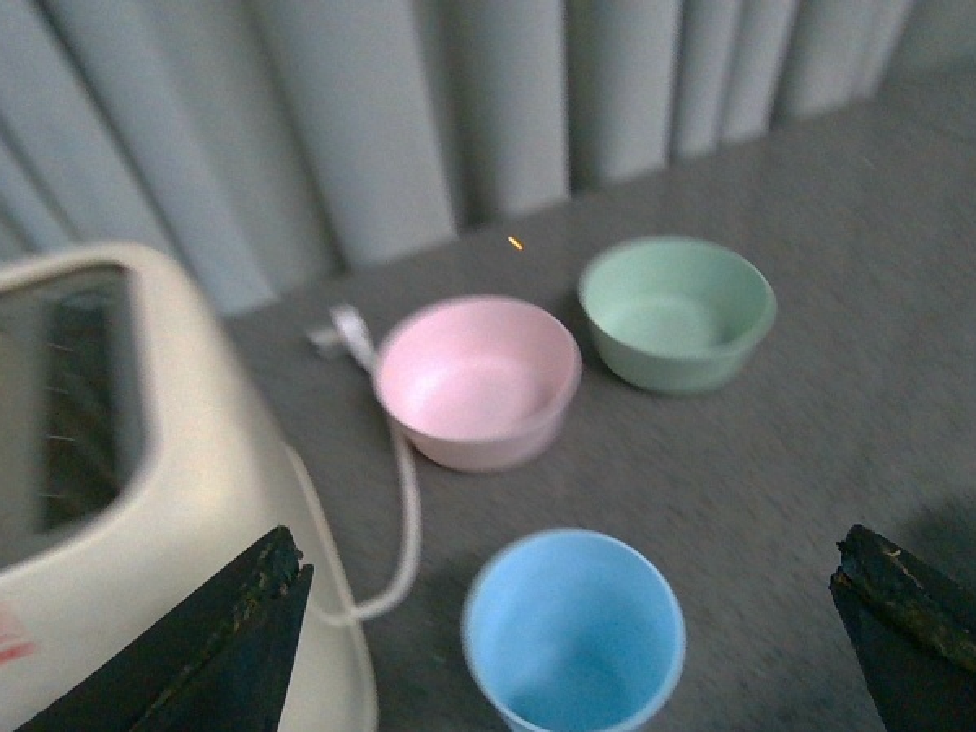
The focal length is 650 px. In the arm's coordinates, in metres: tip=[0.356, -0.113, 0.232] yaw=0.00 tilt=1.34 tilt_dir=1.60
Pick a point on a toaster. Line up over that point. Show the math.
Toaster: pixel (137, 462)
Spot straight below the gripper: below the picture
Offset right in the picture ~ -0.123 m
Offset up in the picture ~ 0.068 m
Picture right, in the arm's axes = (cos(yaw), sin(yaw)) = (cos(0.00), sin(0.00)) = (1.000, 0.000)
Picture up, in the arm's axes = (-sin(yaw), cos(yaw)) = (0.000, 1.000)
Move = offset right * picture right + offset up * picture up = -0.123 * (1.000, 0.000) + 0.068 * (0.000, 1.000) = (-0.123, 0.068) m
New position = tip + move = (0.356, -0.113) + (-0.123, 0.068) = (0.233, -0.045) m
Distance to move = sqrt((-0.123)**2 + 0.068**2) = 0.141 m
Already lined up (within 0.02 m)? 0.141 >= 0.02, so no
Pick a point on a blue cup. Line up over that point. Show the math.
Blue cup: pixel (571, 622)
Spot straight below the gripper: below the picture
Offset right in the picture ~ 0.009 m
Offset up in the picture ~ 0.079 m
Picture right, in the arm's axes = (cos(yaw), sin(yaw)) = (cos(0.00), sin(0.00)) = (1.000, 0.000)
Picture up, in the arm's axes = (-sin(yaw), cos(yaw)) = (0.000, 1.000)
Move = offset right * picture right + offset up * picture up = 0.009 * (1.000, 0.000) + 0.079 * (0.000, 1.000) = (0.009, 0.079) m
New position = tip + move = (0.356, -0.113) + (0.009, 0.079) = (0.365, -0.034) m
Distance to move = sqrt(0.009**2 + 0.079**2) = 0.080 m
Already lined up (within 0.02 m)? 0.080 >= 0.02, so no
